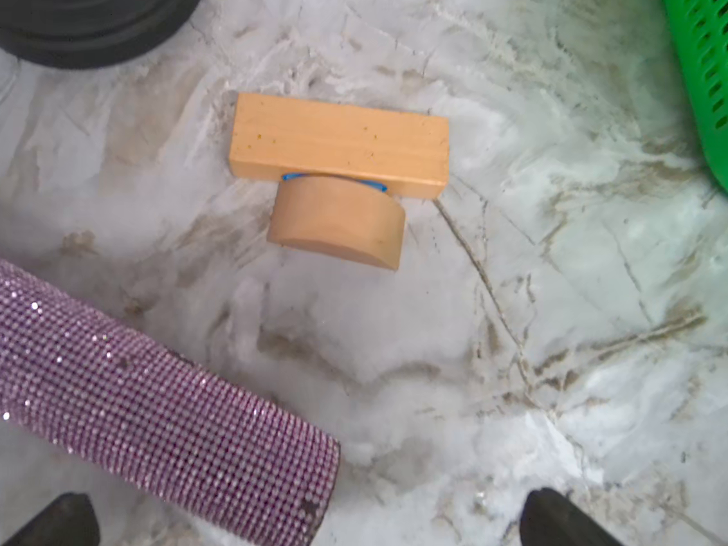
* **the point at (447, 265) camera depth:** 18.0 cm.
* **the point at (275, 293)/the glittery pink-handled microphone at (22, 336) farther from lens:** The point at (275, 293).
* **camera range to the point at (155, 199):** 16.3 cm.
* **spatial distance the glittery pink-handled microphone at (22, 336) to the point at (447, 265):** 14.7 cm.
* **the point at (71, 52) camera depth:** 15.8 cm.
